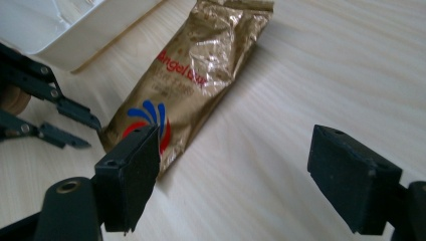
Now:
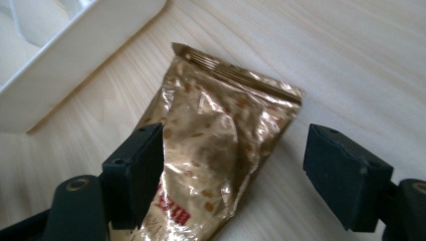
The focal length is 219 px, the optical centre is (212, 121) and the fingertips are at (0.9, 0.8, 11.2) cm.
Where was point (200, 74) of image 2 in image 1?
[215, 7]
